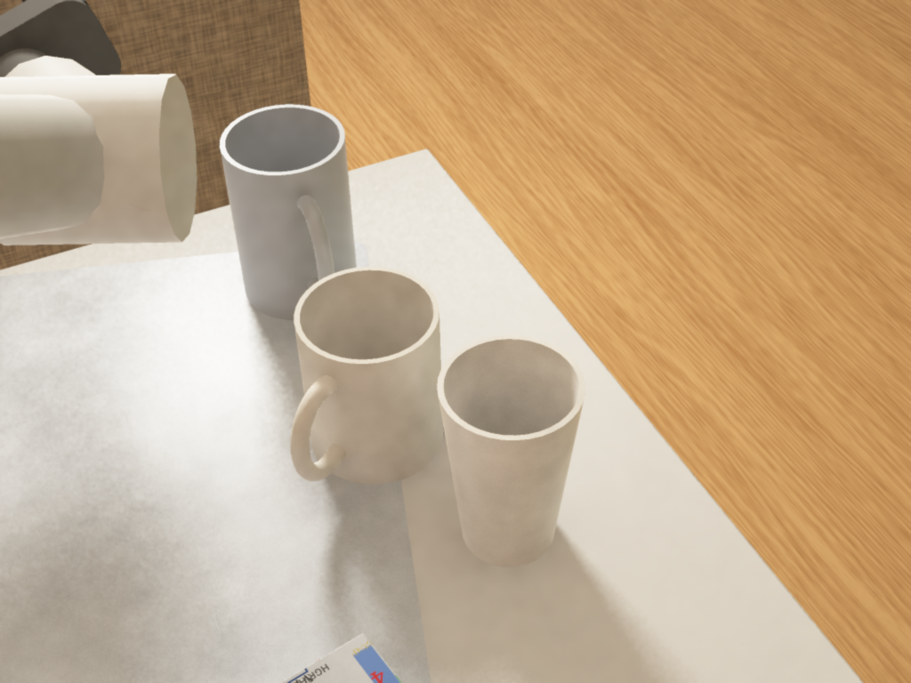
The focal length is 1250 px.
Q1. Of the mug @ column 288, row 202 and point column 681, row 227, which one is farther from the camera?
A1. point column 681, row 227

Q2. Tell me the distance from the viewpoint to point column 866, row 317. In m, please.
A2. 1.69

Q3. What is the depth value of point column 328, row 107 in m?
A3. 2.10

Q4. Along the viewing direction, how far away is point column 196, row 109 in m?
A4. 1.20

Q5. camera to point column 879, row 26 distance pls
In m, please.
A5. 2.26

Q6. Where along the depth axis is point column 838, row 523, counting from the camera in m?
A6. 1.44

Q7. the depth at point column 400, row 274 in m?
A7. 0.69

